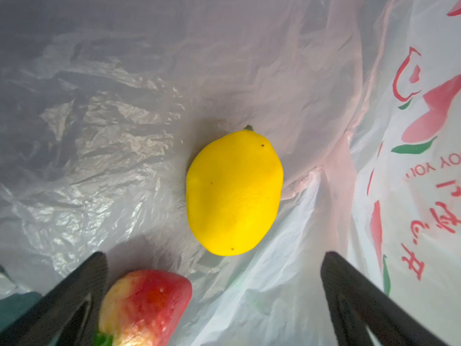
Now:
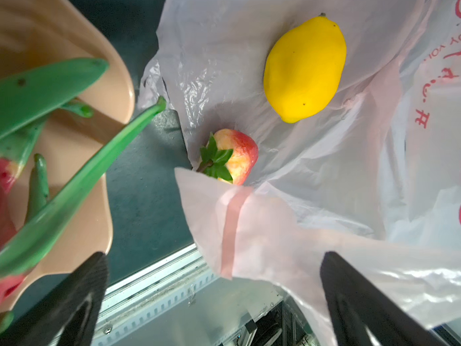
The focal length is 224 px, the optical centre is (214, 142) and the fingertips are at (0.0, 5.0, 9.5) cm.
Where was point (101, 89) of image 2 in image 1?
out of view
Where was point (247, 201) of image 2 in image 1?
out of view
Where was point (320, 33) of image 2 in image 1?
[245, 158]
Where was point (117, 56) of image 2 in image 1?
out of view
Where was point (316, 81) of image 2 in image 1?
[244, 222]
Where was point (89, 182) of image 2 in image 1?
out of view
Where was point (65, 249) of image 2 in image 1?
out of view
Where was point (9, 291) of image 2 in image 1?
out of view
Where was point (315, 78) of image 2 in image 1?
[242, 219]
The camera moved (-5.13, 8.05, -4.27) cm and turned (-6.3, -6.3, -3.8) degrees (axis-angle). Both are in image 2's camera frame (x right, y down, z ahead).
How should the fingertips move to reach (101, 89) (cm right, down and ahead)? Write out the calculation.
In image 1: out of view, so can't triangulate
Estimated depth: about 9.3 cm
Right of the camera: about -4.7 cm
Down from the camera: about -2.0 cm
Offset = (right, down, depth) - fingertips = (-4.7, -2.0, 9.3) - (0.0, 5.0, 9.5) = (-4.7, -7.0, -0.2) cm
Between the fingers? no
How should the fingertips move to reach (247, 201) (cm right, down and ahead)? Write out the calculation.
In image 1: out of view, so can't triangulate
Estimated depth: about 14.0 cm
Right of the camera: about 2.0 cm
Down from the camera: about 3.4 cm
Offset = (right, down, depth) - fingertips = (2.0, 3.4, 14.0) - (0.0, 5.0, 9.5) = (2.0, -1.6, 4.5) cm
Between the fingers? no
